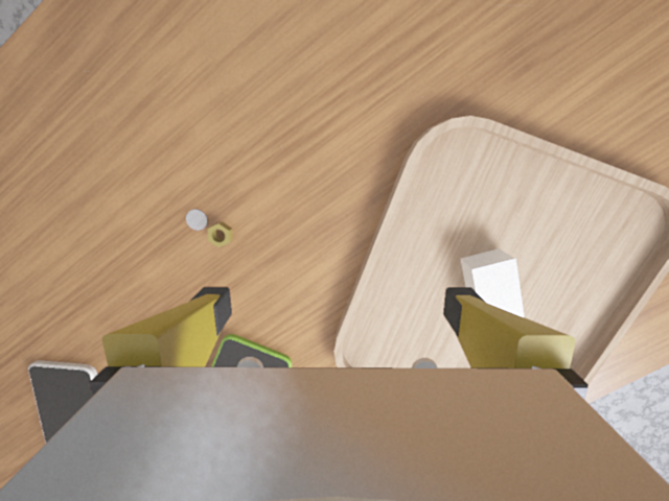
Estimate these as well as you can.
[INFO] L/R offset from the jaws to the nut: 110 millimetres to the left
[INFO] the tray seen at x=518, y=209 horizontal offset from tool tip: 159 millimetres to the right
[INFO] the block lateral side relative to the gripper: right
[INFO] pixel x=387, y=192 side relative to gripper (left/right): right
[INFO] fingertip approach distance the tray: 185 millimetres
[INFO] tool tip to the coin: 228 millimetres
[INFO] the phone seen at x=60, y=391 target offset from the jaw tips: 296 millimetres to the left, then 197 millimetres down, then 188 millimetres forward
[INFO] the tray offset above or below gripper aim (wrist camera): 1 millimetre up
